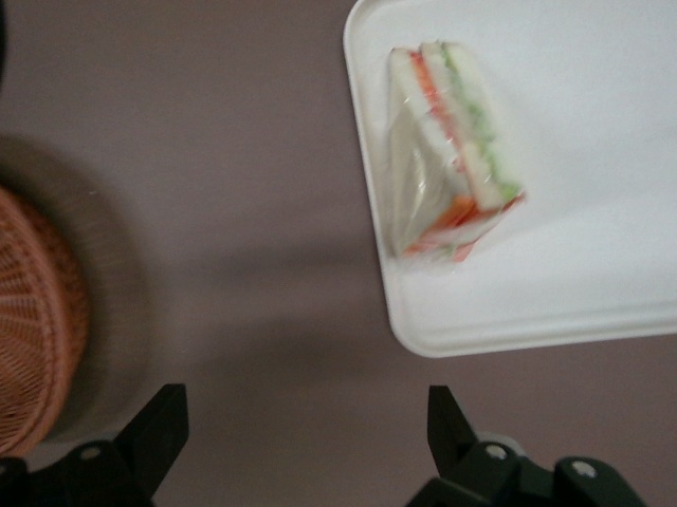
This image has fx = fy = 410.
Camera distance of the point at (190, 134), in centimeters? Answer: Approximately 31.9 cm.
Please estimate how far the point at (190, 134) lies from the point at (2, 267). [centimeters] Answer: Approximately 20.9 cm.
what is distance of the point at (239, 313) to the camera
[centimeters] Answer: Approximately 34.3 cm.
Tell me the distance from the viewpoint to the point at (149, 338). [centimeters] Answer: Approximately 36.1 cm.
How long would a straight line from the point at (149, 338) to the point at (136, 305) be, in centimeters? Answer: Approximately 3.1 cm.
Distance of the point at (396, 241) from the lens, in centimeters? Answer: Approximately 30.1 cm.
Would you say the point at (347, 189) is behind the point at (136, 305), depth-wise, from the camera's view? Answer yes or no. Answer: No.
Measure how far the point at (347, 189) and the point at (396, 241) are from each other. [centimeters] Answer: Approximately 5.3 cm.
